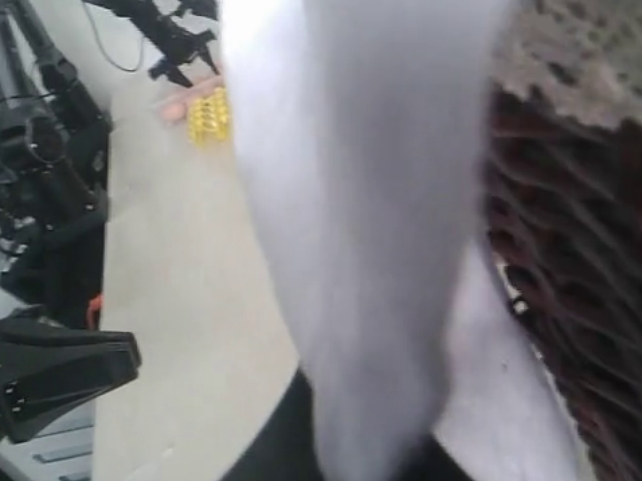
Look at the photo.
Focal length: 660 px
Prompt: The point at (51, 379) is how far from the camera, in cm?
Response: About 38.3 cm.

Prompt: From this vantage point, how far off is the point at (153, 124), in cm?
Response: About 143.3 cm.

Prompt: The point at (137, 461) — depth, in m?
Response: About 0.577 m.

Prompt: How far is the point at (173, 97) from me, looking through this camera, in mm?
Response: About 1427 mm.

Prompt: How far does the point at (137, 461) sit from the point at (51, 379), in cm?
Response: About 22.3 cm.

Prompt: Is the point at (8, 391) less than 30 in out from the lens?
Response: Yes.

